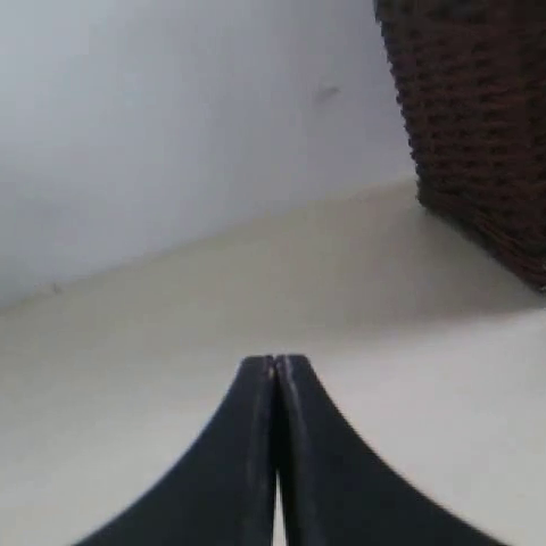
Centering the tool tip on the dark wicker basket seen at [521, 137] calls for a sideways translation of 17.5 cm to the right.
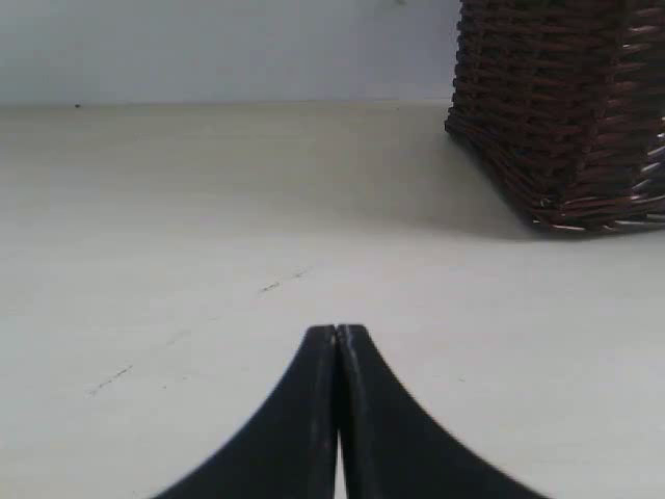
Centering the tool tip on the basket seen at [561, 115] calls for a sideways translation of 17.5 cm to the right.
